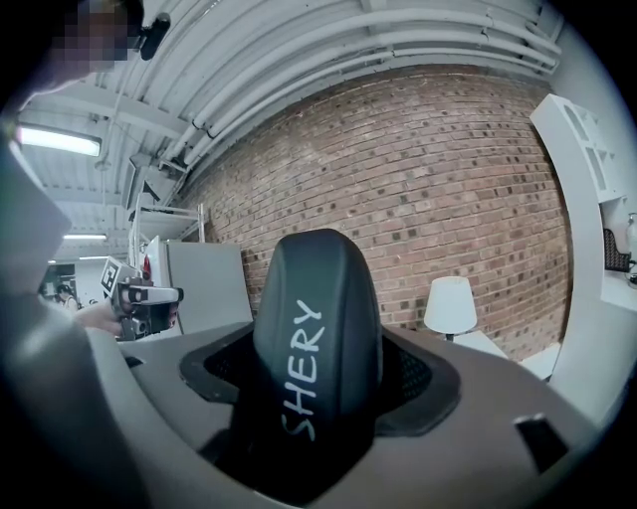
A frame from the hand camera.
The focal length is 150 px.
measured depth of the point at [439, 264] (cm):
63
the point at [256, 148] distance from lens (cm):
108
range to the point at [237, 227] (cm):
114
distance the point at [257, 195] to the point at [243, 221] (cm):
24
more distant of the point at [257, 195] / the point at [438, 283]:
point at [257, 195]
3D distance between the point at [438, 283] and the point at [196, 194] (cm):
236
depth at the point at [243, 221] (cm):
111
